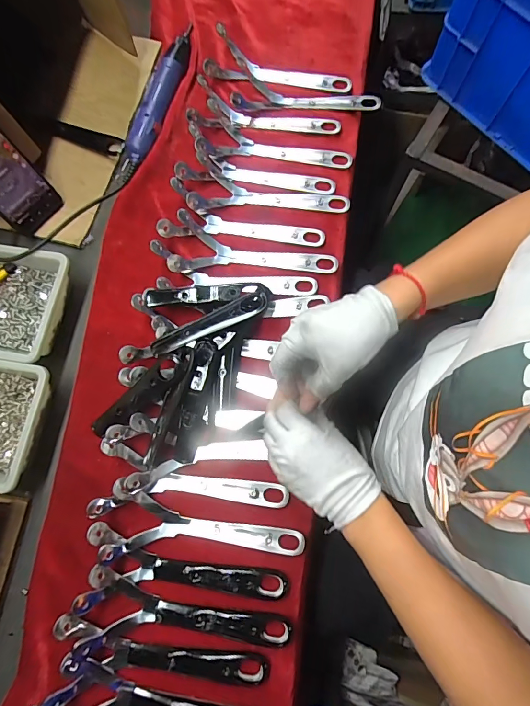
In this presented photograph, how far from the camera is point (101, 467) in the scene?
0.46m

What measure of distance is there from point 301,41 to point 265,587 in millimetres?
791

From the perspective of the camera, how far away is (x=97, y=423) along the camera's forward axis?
0.47m

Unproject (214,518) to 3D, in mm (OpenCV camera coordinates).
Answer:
(-59, 195, 444)

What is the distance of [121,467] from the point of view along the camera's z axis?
453mm

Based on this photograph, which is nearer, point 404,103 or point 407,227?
point 404,103

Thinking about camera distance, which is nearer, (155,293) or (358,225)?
(155,293)

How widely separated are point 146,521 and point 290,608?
0.19m

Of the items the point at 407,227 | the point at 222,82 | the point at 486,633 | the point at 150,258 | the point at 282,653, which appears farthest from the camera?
the point at 407,227

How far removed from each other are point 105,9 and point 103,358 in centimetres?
50.5

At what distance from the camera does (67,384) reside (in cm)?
50.7

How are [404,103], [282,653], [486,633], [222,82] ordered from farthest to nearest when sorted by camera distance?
[404,103] → [222,82] → [282,653] → [486,633]

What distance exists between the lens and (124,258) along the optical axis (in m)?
0.52

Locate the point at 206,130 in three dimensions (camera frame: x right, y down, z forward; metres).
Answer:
(-0.086, -0.329, 0.557)

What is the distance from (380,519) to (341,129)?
0.53m

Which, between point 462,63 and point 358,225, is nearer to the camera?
point 462,63

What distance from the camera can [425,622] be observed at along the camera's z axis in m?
0.29

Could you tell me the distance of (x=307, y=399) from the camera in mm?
357

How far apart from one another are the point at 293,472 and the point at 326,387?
3.29 inches

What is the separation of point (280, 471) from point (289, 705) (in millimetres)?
264

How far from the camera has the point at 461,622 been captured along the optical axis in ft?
0.93

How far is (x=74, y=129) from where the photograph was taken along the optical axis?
1.892 feet

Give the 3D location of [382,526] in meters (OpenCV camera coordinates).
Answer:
(0.104, 0.153, 0.333)
